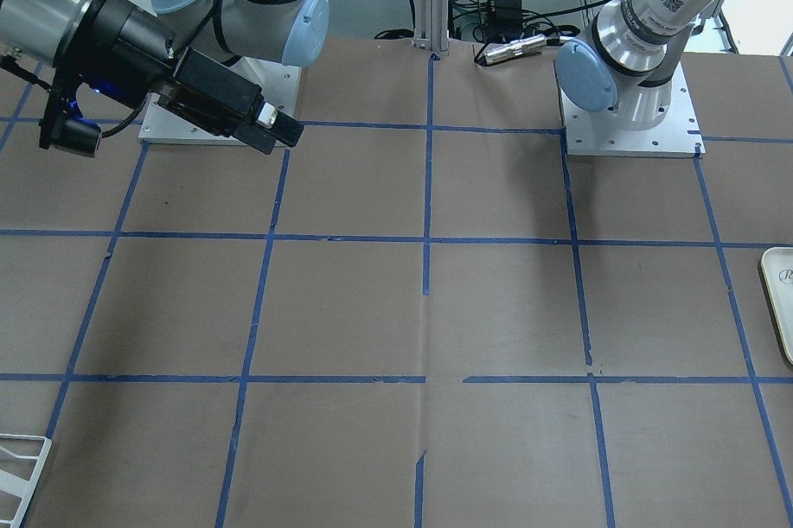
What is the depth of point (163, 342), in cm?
86.3
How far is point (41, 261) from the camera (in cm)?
91.4
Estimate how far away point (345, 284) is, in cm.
92.3
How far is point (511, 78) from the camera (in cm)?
115.2
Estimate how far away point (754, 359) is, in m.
0.894
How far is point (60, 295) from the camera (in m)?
0.891
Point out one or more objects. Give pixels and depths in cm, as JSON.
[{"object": "black power adapter", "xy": [507, 6], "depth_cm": 227.5}, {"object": "white wire cup rack", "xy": [15, 461], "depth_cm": 77.0}, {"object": "silver metal cylinder connector", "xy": [531, 45], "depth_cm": 119.6}, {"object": "cream plastic tray", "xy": [792, 310], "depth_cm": 93.6}]
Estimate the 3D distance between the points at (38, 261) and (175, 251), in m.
0.199
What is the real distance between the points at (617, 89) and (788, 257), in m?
0.396
